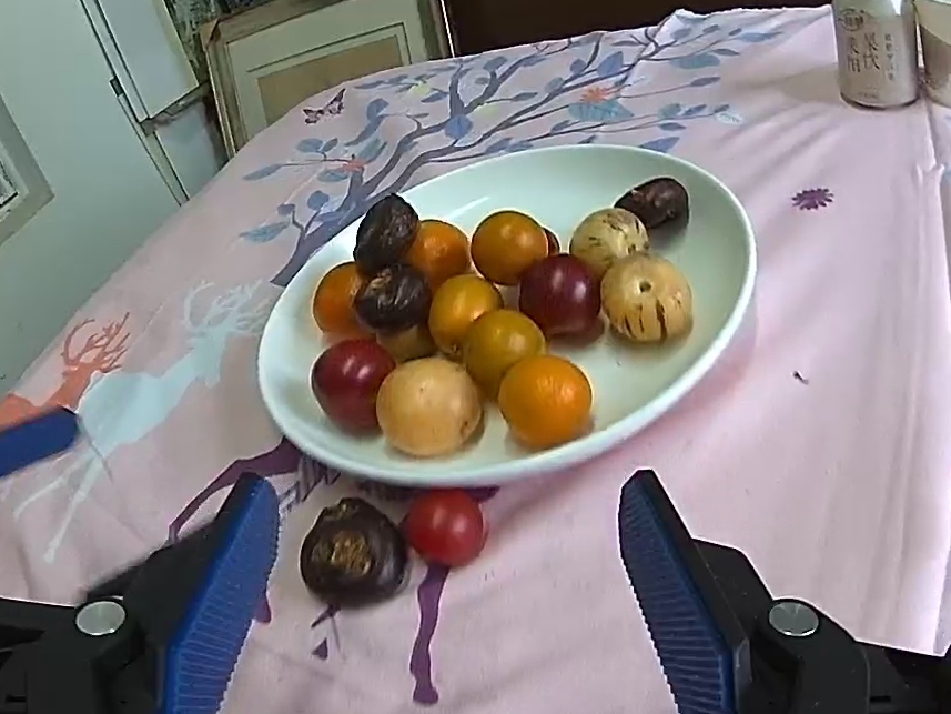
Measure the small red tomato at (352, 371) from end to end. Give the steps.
True size ≈ 4.0 cm
Edges: (337, 424), (362, 338)
Size in pixels = √((362 - 337)² + (424 - 338)²) = 90 px
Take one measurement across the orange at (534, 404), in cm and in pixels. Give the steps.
True size ≈ 3.6 cm
Edges: (505, 419), (587, 378)
Size in pixels = √((587 - 505)² + (419 - 378)²) = 92 px
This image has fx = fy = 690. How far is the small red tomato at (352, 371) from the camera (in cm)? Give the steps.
Depth = focal length × true size / size in pixels = 690 × 4.0 / 90 = 30.7 cm
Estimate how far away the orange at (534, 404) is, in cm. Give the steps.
Depth = focal length × true size / size in pixels = 690 × 3.6 / 92 = 27.0 cm
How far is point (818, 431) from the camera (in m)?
0.24
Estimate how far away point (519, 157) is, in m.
0.43
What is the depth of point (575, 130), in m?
0.52
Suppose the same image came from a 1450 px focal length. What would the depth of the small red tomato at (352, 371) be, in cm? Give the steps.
Depth = focal length × true size / size in pixels = 1450 × 4.0 / 90 = 64.4 cm
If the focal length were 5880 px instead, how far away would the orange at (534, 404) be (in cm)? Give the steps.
Depth = focal length × true size / size in pixels = 5880 × 3.6 / 92 = 230.1 cm
